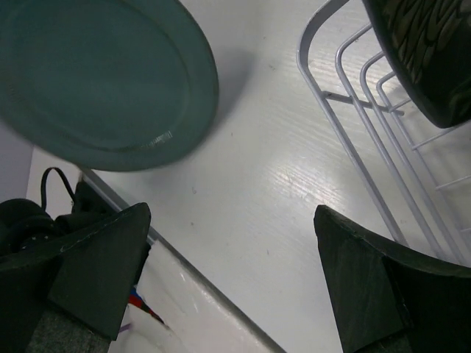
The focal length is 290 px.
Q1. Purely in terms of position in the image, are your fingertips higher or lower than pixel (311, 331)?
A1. In the image, the fingertips appear higher than pixel (311, 331).

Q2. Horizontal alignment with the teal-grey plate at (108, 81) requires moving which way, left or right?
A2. The answer is left.

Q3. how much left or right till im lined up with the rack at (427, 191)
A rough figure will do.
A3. 14 centimeters right or so.

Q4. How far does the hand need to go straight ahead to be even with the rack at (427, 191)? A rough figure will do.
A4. 4 centimeters ahead.

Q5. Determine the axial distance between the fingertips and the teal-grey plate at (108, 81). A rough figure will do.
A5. 14 centimeters.

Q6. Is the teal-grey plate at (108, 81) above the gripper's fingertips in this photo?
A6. Yes.

